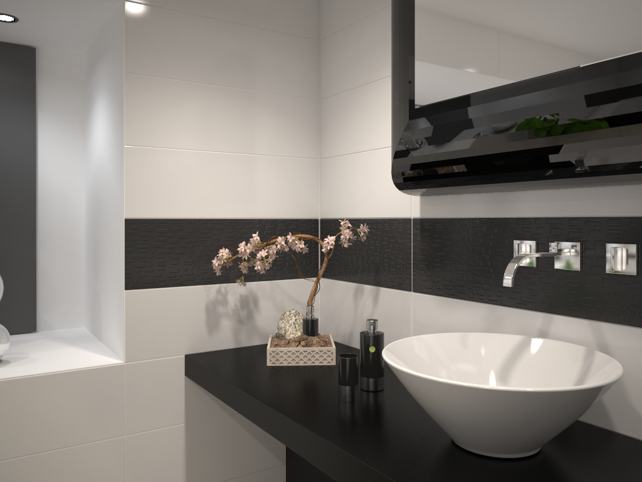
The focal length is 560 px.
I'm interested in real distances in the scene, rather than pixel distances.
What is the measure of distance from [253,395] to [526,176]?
1.05 meters

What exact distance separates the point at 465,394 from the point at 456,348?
1.56 ft

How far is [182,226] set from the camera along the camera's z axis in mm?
2268

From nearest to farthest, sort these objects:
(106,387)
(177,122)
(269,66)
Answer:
(106,387), (177,122), (269,66)

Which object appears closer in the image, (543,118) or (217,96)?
(543,118)

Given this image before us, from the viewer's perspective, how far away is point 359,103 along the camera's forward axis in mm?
2366

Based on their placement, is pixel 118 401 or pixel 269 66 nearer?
pixel 118 401

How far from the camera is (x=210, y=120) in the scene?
2334 millimetres

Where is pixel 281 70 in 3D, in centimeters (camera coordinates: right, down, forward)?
(-18, -69, 251)

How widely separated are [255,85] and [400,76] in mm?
880

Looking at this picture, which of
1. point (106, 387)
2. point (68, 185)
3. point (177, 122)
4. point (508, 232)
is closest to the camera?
point (508, 232)

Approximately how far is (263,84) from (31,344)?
155cm

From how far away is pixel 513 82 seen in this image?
1.39 meters

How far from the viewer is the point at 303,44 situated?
8.46 ft

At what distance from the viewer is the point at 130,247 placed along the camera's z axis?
7.08 ft

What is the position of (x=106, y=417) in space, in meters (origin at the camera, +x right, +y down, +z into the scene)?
(-0.82, 0.74, 2.11)

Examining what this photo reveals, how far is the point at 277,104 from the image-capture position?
2.50m

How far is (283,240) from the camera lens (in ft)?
7.25

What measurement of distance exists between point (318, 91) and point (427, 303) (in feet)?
3.83

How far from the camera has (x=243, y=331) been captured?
242cm

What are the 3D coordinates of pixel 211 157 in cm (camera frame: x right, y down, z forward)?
(-46, -27, 234)

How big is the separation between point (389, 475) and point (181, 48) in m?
1.80
